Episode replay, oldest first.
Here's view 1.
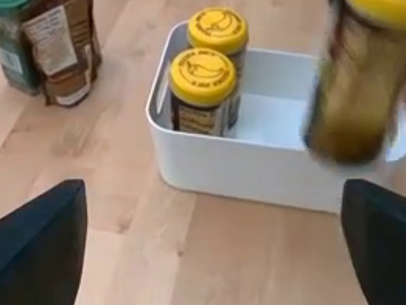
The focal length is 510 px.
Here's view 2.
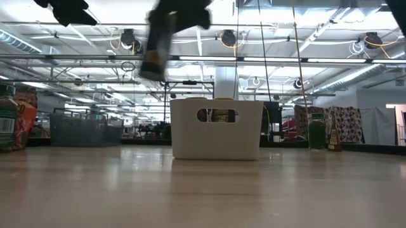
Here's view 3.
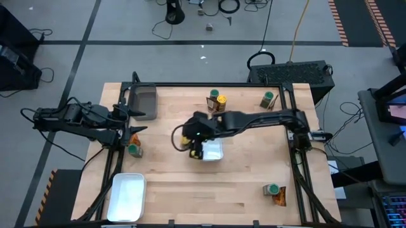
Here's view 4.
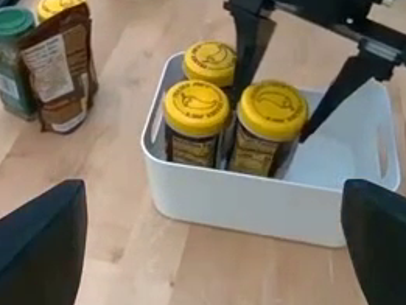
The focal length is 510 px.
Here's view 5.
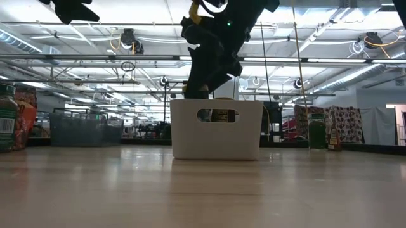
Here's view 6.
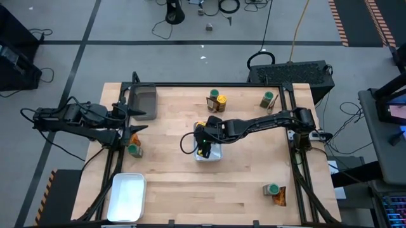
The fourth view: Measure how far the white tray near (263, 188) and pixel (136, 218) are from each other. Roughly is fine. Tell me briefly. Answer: roughly 5 inches
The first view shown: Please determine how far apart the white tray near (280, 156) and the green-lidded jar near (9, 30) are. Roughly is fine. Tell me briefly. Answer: It's about 10 inches.
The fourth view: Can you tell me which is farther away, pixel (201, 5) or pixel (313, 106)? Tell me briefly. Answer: That would be pixel (201, 5).
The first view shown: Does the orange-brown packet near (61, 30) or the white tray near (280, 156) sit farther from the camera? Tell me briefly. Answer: The orange-brown packet is the farther one.
